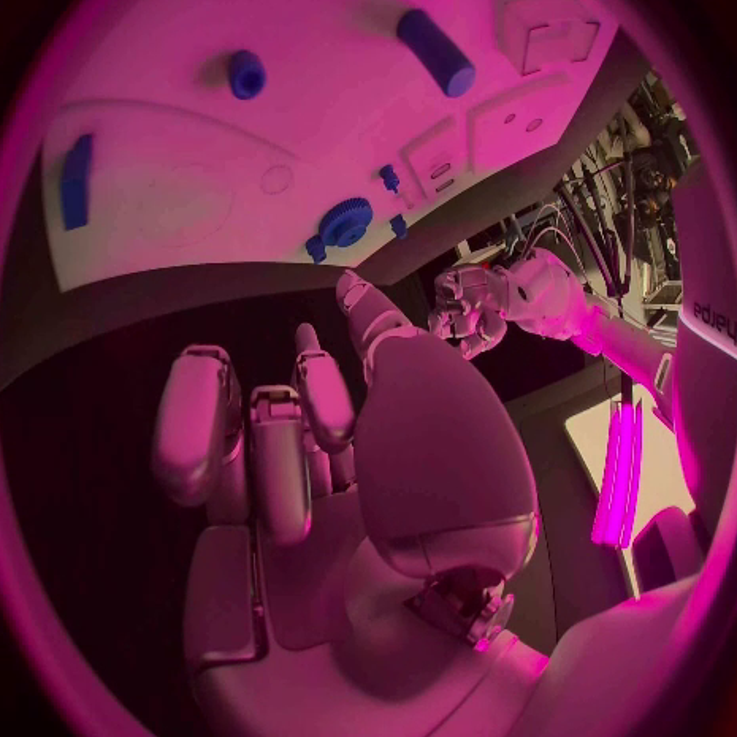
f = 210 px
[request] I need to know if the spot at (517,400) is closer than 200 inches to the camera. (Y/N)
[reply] Y
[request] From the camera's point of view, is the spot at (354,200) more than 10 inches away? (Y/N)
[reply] N
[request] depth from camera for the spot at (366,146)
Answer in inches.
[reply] 5.1
